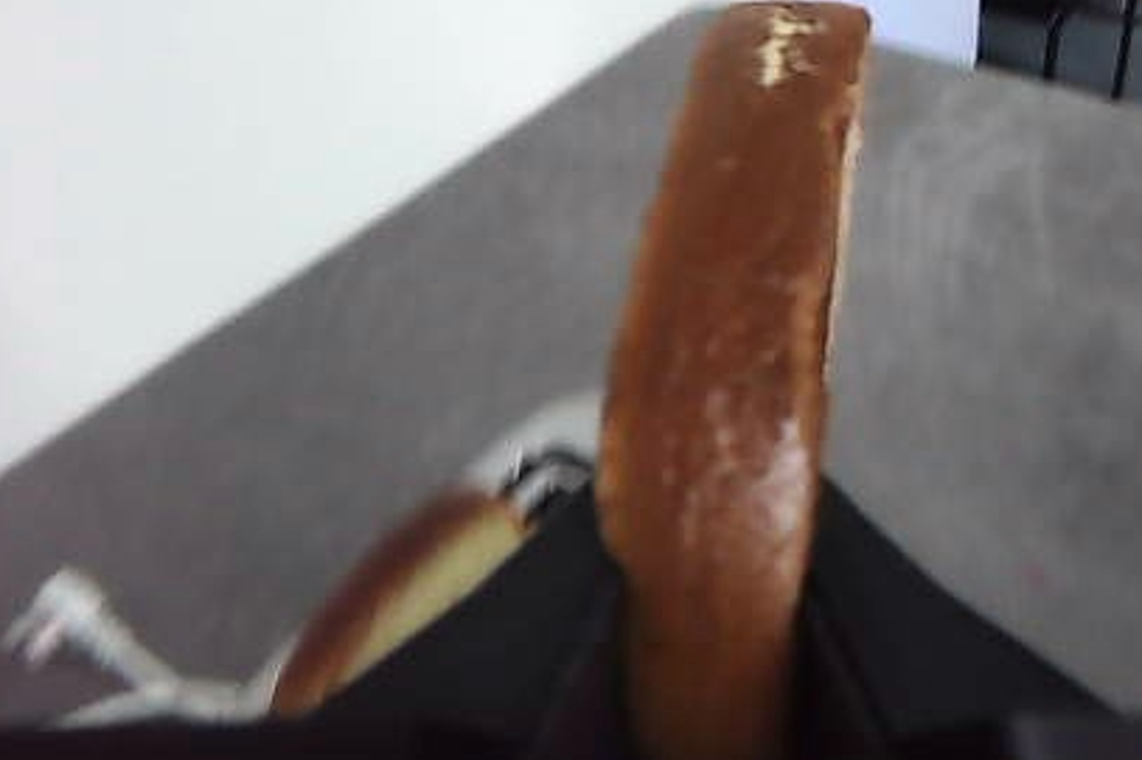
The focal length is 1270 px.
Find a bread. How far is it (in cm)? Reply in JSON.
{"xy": [719, 363], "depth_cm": 9.4}
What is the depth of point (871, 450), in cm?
73.8
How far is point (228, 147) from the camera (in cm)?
83.5
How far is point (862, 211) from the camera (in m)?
0.927
